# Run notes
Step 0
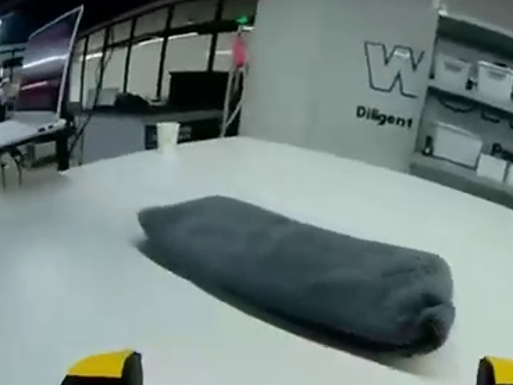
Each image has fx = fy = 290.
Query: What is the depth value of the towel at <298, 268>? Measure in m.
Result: 0.316 meters
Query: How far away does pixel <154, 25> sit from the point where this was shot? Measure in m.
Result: 3.952 meters
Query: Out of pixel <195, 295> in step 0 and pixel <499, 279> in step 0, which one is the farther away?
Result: Pixel <499, 279> in step 0
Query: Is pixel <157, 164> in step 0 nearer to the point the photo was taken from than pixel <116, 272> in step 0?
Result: No
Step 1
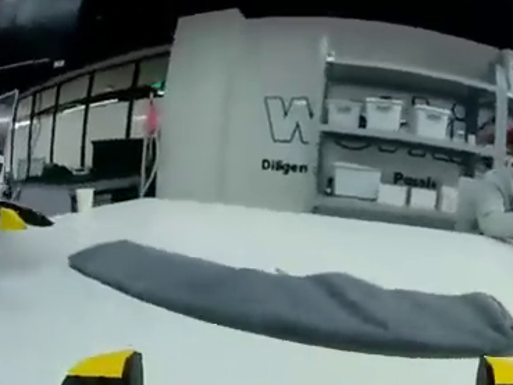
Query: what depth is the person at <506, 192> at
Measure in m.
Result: 1.004 meters
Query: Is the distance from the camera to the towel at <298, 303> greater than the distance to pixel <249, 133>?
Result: No
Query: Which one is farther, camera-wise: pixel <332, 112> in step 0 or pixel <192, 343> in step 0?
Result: Pixel <332, 112> in step 0
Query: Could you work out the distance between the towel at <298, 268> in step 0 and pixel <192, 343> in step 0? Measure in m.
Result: 0.147 meters
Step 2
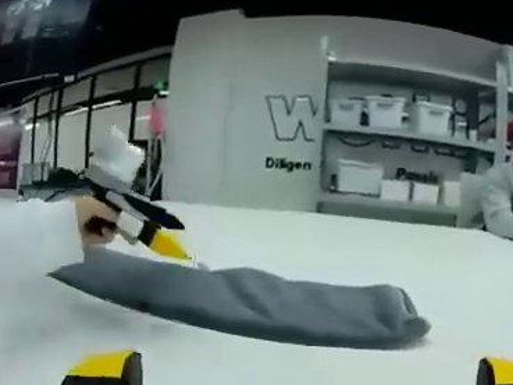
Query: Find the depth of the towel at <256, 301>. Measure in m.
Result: 0.415 meters
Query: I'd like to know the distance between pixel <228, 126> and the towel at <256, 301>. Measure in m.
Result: 2.721 meters
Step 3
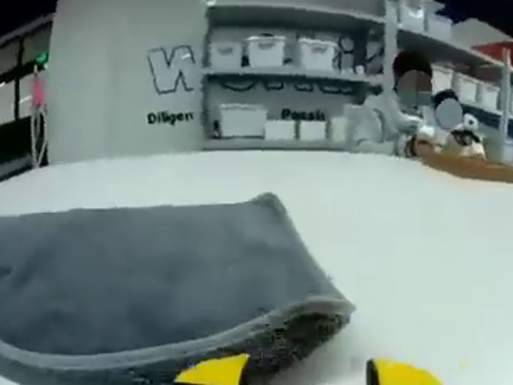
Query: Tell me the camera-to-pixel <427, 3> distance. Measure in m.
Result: 2.548 meters
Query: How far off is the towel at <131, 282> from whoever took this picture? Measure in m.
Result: 0.219 meters
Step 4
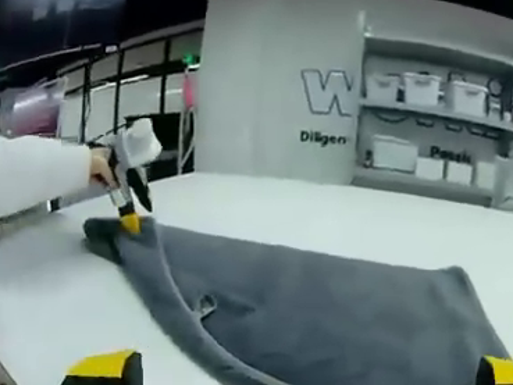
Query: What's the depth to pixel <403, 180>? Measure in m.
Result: 2.127 meters
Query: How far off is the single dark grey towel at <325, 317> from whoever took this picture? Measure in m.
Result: 0.309 meters
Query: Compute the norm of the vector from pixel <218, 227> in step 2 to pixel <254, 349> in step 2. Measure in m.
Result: 0.620 meters
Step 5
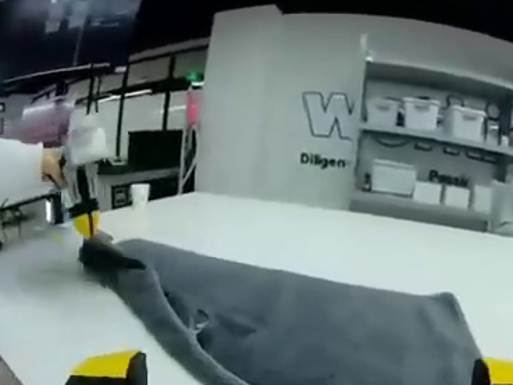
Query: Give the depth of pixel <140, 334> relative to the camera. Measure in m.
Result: 0.329 meters
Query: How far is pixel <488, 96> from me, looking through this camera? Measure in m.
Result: 2.039 meters
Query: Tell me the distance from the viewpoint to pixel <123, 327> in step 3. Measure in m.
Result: 0.167 meters
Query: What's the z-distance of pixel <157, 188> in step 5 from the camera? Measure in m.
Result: 3.017 meters
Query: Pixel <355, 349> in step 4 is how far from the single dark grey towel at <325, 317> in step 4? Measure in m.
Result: 0.060 meters
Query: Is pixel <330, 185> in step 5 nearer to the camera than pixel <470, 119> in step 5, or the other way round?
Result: Pixel <470, 119> in step 5
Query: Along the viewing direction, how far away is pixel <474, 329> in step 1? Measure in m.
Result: 0.264 meters
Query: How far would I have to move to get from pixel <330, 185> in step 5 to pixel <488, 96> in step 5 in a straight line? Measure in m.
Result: 1.862 meters
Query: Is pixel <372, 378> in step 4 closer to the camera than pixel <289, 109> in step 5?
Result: Yes
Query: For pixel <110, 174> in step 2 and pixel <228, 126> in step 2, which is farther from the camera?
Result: Pixel <228, 126> in step 2
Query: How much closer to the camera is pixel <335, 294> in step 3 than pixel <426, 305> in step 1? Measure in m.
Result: 0.144 meters
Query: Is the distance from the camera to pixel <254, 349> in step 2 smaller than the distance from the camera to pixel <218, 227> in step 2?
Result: Yes
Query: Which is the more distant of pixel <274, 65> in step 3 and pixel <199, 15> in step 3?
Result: Pixel <199, 15> in step 3
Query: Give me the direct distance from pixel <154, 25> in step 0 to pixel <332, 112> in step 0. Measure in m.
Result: 3.320 meters
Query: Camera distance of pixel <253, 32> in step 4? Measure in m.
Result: 2.721 meters
